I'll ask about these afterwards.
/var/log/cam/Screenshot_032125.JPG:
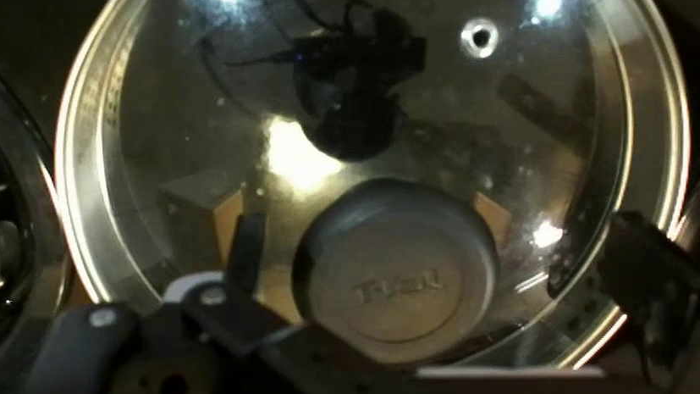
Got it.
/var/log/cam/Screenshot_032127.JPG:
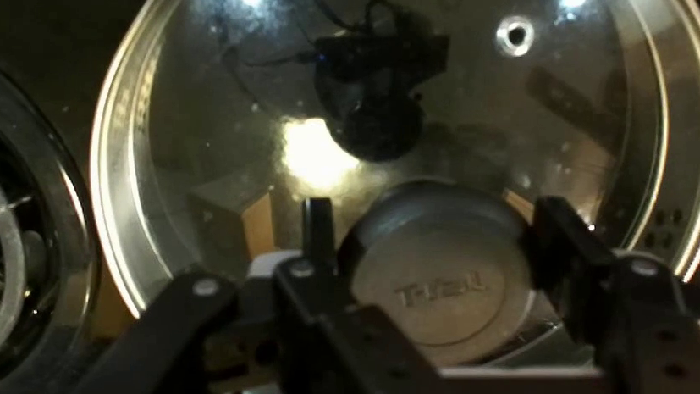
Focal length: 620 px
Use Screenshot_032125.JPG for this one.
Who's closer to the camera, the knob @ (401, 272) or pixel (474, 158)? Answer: The knob @ (401, 272).
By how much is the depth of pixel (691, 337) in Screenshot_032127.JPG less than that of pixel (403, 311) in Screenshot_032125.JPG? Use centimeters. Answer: 6 cm.
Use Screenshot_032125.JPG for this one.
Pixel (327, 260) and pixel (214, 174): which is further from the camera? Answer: Pixel (214, 174).
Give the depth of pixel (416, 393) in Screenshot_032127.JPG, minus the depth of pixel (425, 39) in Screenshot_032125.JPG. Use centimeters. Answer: -13 cm.
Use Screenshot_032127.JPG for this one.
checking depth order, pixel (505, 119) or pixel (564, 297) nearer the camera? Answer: Pixel (564, 297).
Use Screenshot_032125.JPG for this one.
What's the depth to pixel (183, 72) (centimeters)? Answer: About 21 cm.
